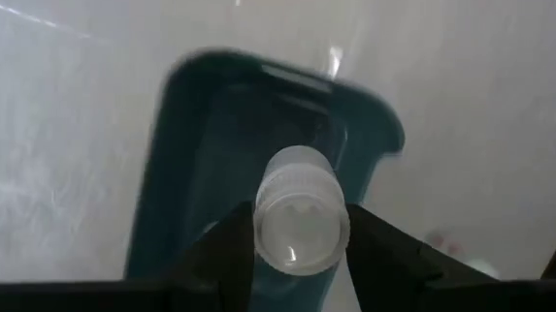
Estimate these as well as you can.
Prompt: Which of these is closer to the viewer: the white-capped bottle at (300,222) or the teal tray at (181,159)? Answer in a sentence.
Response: In this photo, of the white-capped bottle at (300,222) and the teal tray at (181,159), the one closer to the camera is the white-capped bottle.

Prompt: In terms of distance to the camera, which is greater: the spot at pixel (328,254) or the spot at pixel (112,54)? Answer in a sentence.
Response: Seen from the camera, of the spot at pixel (328,254) and the spot at pixel (112,54) the further one is the spot at pixel (112,54).

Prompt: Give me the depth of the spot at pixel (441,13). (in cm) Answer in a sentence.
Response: The spot at pixel (441,13) sits 24.6 cm from the camera.

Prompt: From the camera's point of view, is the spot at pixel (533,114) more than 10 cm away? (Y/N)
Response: Y

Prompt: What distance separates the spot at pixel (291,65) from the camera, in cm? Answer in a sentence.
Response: The spot at pixel (291,65) has a depth from the camera of 25.4 cm.

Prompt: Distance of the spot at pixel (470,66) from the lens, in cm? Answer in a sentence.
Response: The spot at pixel (470,66) sits 25.4 cm from the camera.

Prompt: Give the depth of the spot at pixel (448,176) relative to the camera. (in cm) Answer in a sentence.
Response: The range from the camera to the spot at pixel (448,176) is 27.3 cm.

